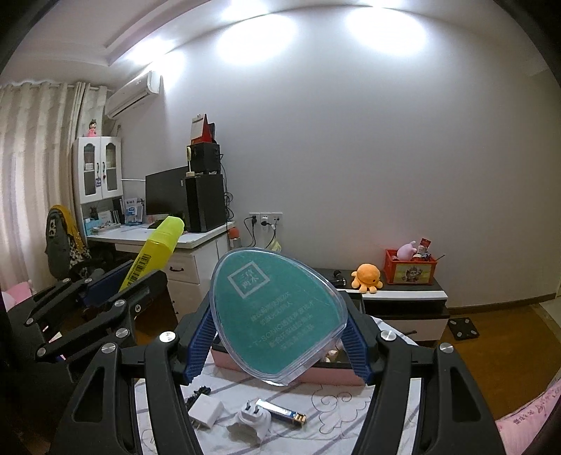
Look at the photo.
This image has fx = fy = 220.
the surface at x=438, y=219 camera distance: 1159 mm
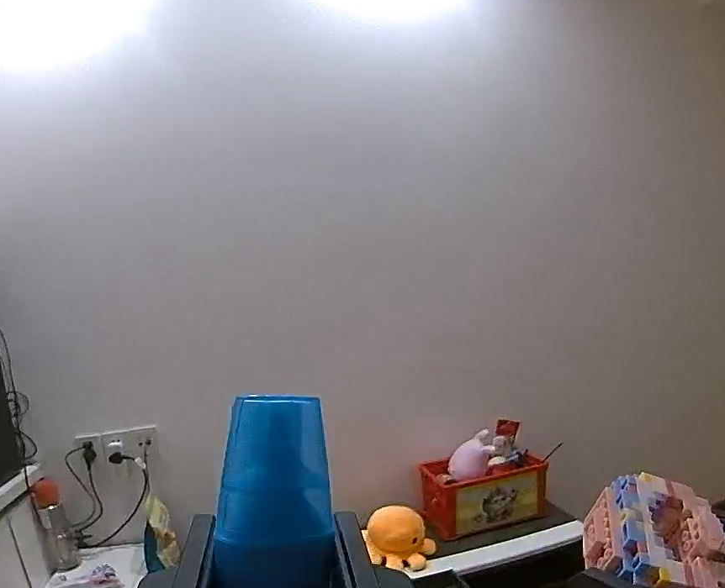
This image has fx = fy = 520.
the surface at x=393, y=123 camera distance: 1495 mm
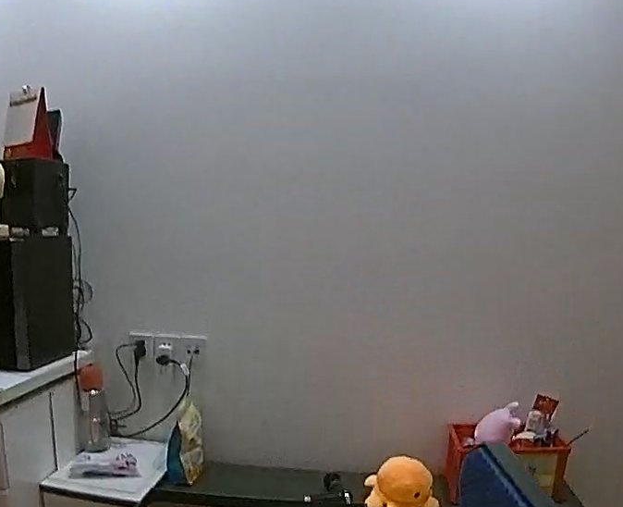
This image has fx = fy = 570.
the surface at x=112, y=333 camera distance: 1647 mm
